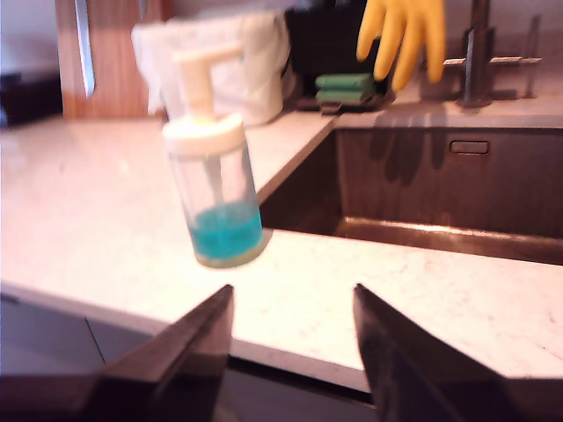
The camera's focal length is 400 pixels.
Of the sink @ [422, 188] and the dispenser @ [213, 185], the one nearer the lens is the dispenser.
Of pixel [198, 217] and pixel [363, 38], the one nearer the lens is pixel [198, 217].
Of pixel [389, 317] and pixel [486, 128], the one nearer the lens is pixel [389, 317].
